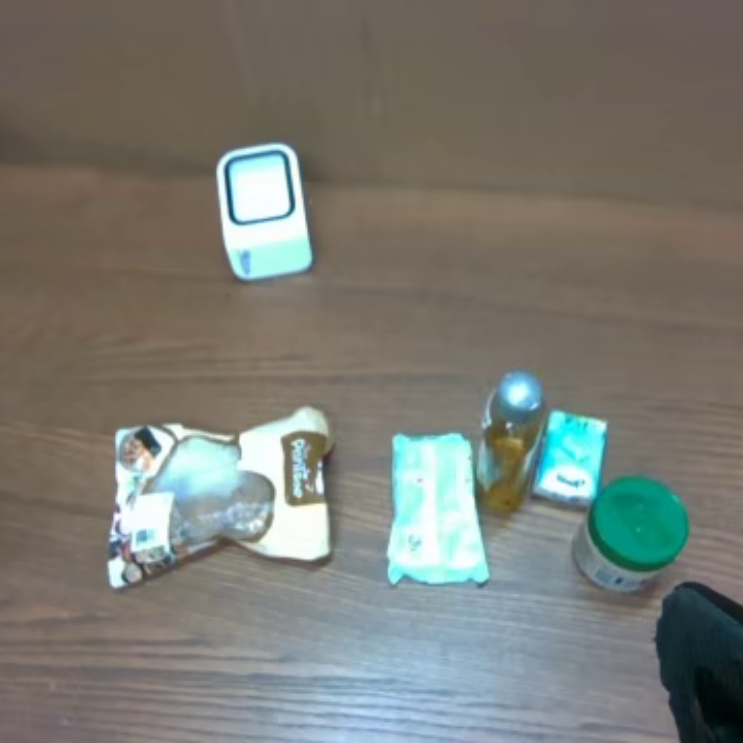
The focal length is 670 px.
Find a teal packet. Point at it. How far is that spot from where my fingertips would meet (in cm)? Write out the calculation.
Where the fingertips would meet: at (337, 613), depth ~ 9.5 cm
Teal packet: at (438, 556), depth ~ 54.5 cm
Forward = object depth - fingertip depth = 54.5 - 9.5 = 45.0 cm
Right of the fingertips ~ 8.2 cm
Down from the fingertips ~ 11.8 cm
Distance = sqrt(forward**2 + right**2 + down**2) = sqrt(45.0**2 + 8.2**2 + 11.8**2) = 47.2 cm
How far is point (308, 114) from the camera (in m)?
0.752
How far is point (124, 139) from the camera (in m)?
0.858
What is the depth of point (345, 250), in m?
0.758
